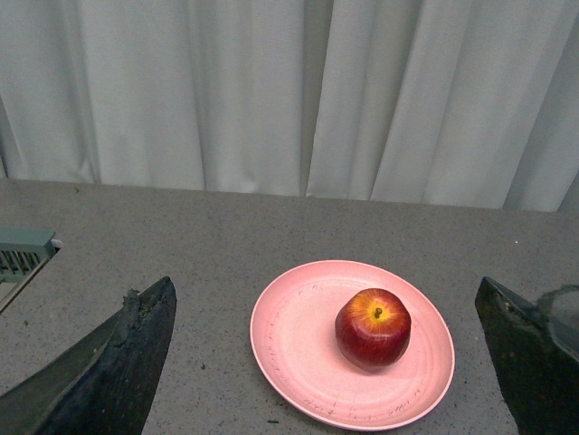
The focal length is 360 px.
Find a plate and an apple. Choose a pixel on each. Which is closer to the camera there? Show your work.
Plate: at (299, 334), depth ≈ 42.5 cm
Apple: at (373, 327), depth ≈ 35.7 cm
Depths: 35.7 < 42.5
Closer to the camera: apple
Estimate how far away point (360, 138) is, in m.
0.639
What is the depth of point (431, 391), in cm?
36.4
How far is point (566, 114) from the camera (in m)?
0.619
